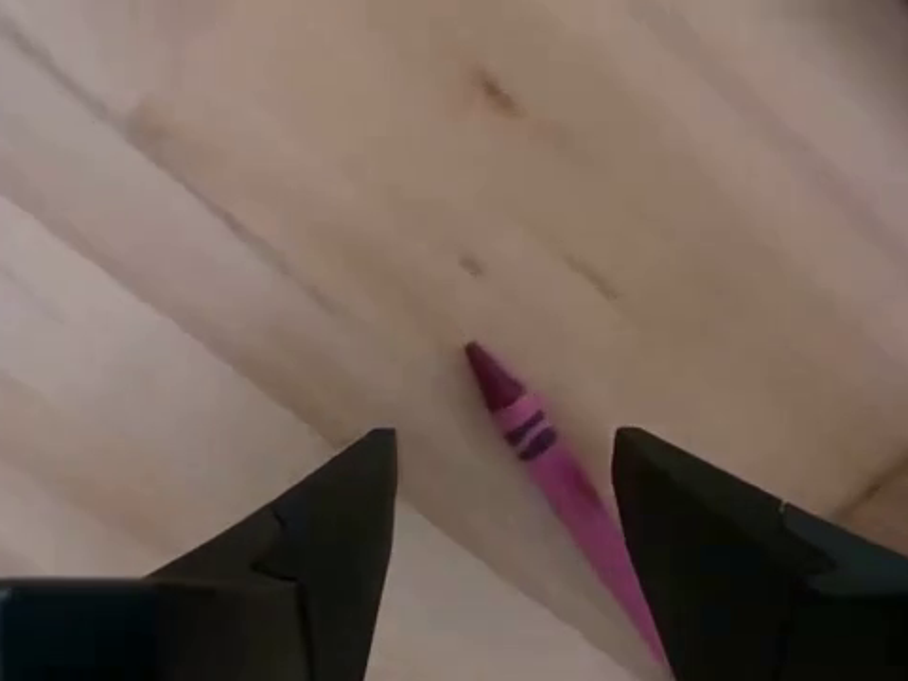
[request] What's the forward offset of the pink crayon from the fingertips along the tool axis? (in cm) Number only.
[reply] 1.0
[request] Which way should you move, and how far in each direction, so you point directly at the pink crayon? (in cm) Number only. Positive means left and up.
[reply] -0.1, 0.3
